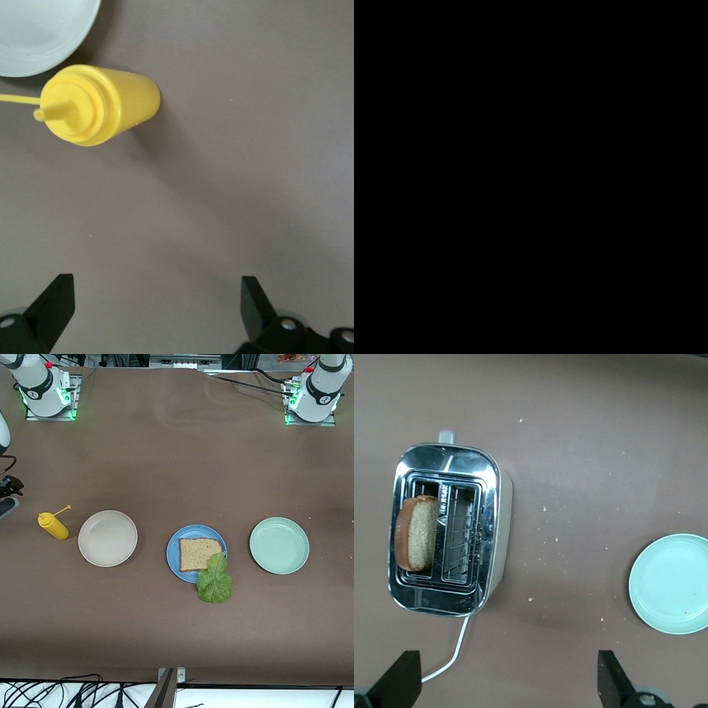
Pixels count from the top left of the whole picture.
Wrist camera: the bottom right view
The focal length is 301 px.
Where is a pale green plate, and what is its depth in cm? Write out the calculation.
Pixel: (679, 583)
Endpoints: (680, 534), (680, 633)
Span in pixels = 633 − 534 = 99 px
True span ≈ 19.8 cm
Depth = focal length × true span ÷ span in pixels = 301 × 19.8 ÷ 99 = 60.2 cm
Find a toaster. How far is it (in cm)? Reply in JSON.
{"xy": [498, 509], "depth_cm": 42.5}
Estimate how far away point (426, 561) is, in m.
0.443
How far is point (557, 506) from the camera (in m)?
0.598
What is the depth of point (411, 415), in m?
0.595
